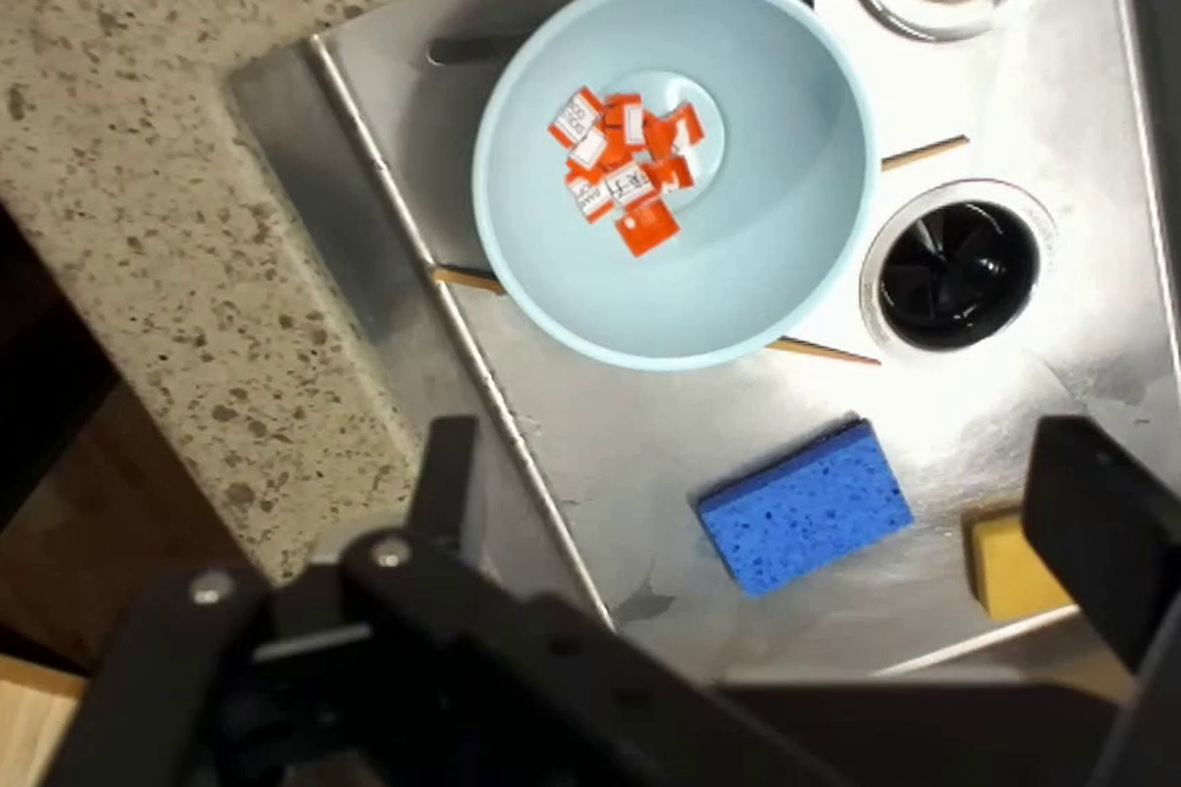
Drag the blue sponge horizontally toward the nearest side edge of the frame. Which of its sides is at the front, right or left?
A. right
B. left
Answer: A. right
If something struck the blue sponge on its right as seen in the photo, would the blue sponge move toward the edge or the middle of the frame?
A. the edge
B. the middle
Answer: B. the middle
